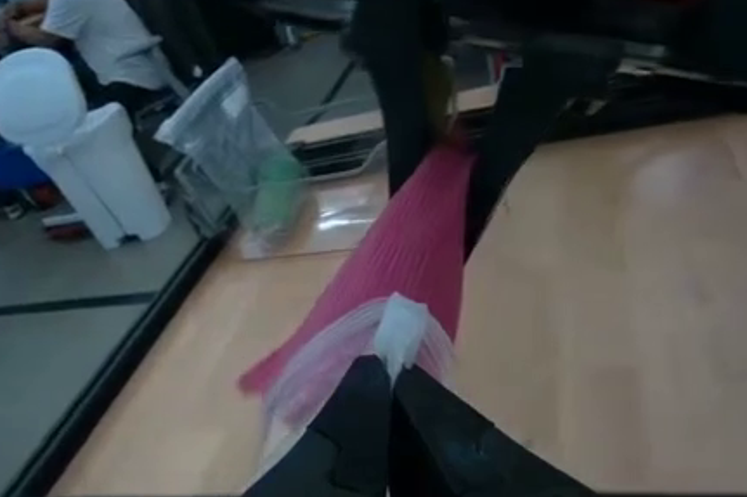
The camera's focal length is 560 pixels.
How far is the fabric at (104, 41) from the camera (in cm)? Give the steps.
True size ≈ 31.2 cm
Opposite edges: (85, 62), (133, 11)
Size in pixels = √((133 − 85)² + (62 − 11)²) = 70 px
Distance = focal length × true size / size in pixels = 560 × 31.2 / 70 = 249.6 cm
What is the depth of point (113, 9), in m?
2.452
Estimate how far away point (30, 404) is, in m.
1.912
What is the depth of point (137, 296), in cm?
223.9
